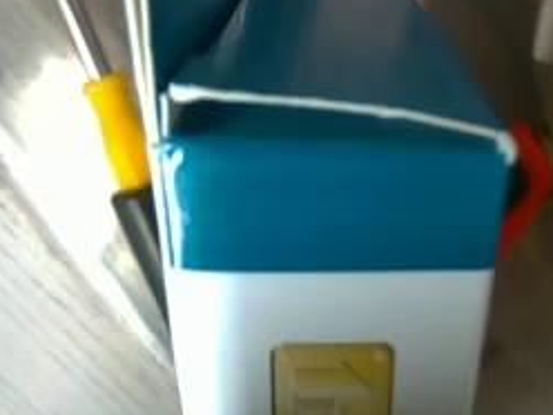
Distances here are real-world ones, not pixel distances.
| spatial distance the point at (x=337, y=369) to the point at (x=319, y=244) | 0.9 centimetres |
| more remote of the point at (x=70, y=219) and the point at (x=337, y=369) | The point at (x=70, y=219) |
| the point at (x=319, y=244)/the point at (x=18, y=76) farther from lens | The point at (x=18, y=76) |
